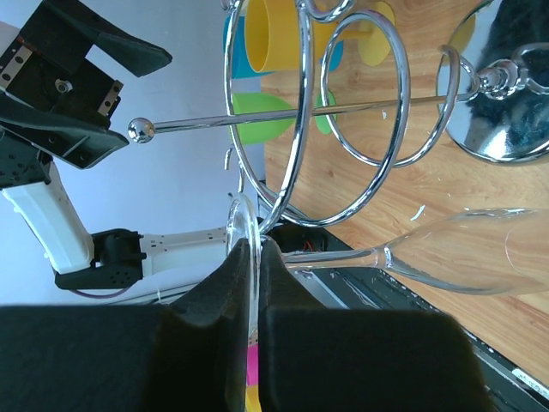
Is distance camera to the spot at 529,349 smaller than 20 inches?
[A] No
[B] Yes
[B]
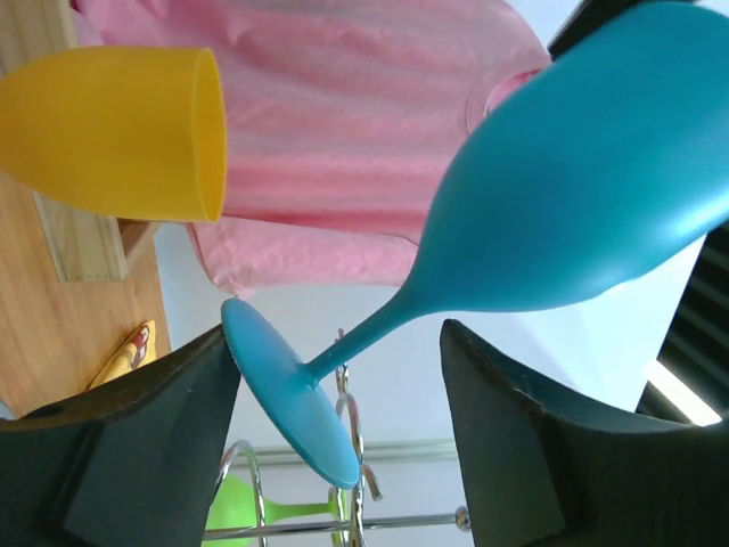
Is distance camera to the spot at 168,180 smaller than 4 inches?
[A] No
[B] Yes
[A]
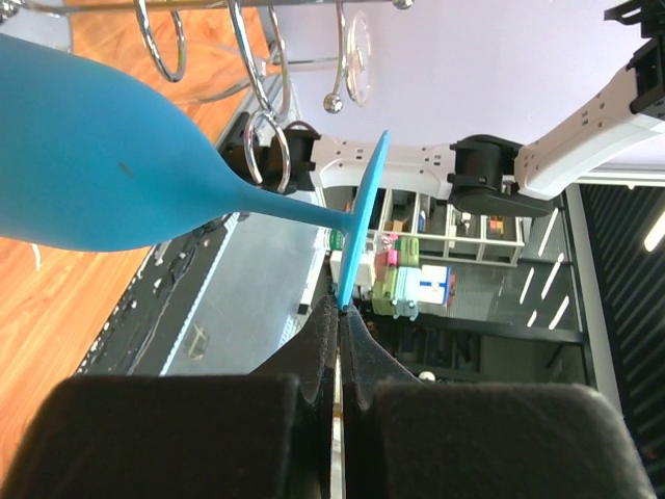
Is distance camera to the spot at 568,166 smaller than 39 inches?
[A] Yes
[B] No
[A]
